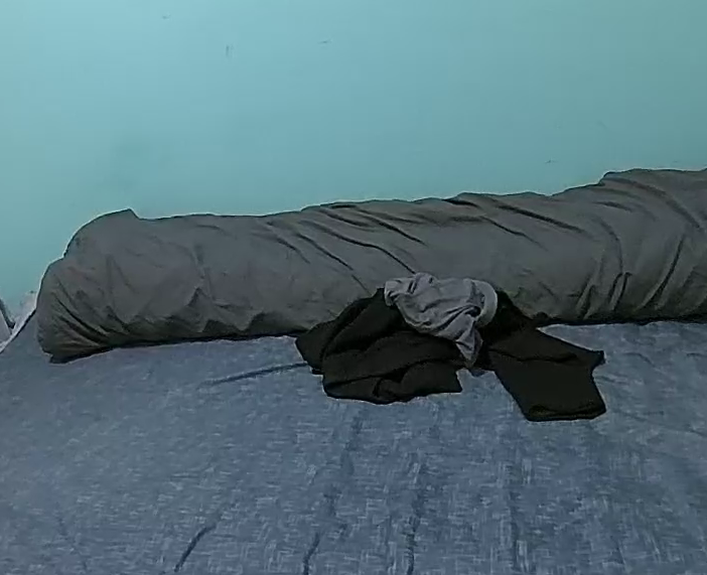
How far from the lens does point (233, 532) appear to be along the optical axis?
2.189 feet

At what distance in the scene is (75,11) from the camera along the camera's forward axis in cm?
135.3

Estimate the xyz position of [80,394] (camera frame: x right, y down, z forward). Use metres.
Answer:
(-0.524, 0.182, 1.093)

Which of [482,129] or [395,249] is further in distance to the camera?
[482,129]

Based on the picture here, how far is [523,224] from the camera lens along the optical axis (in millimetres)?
1145

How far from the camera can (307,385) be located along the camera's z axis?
986 millimetres

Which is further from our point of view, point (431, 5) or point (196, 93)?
point (196, 93)

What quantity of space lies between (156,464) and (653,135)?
3.777ft

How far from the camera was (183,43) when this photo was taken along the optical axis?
4.417ft

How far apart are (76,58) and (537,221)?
116.8 cm

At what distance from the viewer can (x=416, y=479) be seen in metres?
0.720

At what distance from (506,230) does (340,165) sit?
1.363 ft

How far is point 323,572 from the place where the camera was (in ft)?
1.930

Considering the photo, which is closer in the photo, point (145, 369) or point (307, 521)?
point (307, 521)

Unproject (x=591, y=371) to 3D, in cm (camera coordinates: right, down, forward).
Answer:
(35.6, 11.5, 87.4)

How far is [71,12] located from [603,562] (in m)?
1.608

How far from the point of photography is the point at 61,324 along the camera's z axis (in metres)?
1.216

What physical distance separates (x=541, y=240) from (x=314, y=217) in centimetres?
46.3

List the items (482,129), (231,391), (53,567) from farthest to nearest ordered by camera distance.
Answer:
(482,129) > (231,391) > (53,567)

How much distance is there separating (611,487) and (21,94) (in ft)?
5.338

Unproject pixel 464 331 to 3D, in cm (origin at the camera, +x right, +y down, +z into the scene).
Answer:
(17.1, 6.6, 94.4)

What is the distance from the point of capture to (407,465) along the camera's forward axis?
75.0 cm

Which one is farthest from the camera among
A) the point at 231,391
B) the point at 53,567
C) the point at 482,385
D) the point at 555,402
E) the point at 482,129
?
the point at 482,129
